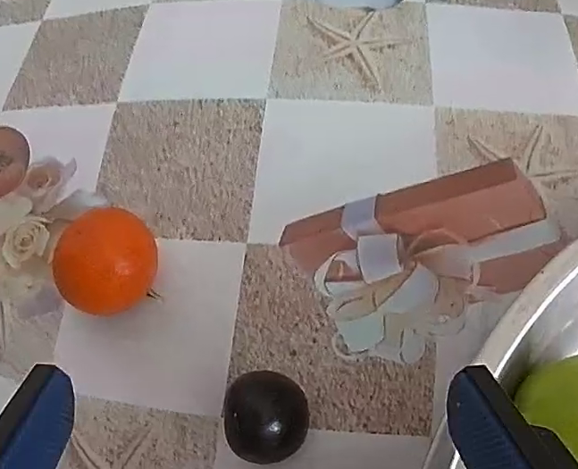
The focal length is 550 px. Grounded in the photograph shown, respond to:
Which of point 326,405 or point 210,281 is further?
point 210,281

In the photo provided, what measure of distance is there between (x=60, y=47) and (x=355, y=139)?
156 mm

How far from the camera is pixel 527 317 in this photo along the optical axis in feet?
0.442

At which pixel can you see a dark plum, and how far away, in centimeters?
(266, 418), 14.1 centimeters

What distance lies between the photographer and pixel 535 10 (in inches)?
8.67

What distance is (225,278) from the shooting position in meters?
0.186

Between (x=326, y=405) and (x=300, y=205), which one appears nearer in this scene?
(x=326, y=405)

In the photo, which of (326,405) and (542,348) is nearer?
(542,348)

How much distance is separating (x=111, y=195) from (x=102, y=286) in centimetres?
5.4

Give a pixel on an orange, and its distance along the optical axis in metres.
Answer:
(105, 260), 0.164 metres

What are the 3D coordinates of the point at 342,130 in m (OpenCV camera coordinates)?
(0.020, -0.039, 0.203)

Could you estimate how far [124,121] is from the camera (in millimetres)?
219

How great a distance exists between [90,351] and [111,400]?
0.020 meters

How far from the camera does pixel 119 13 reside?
0.249 metres

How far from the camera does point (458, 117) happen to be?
20.0 cm

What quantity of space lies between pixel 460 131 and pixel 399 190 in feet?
0.115

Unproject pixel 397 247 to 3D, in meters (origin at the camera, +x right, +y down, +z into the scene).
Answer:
(0.036, 0.005, 0.181)

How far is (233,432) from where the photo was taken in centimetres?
14.5

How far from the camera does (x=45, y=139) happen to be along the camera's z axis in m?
0.223
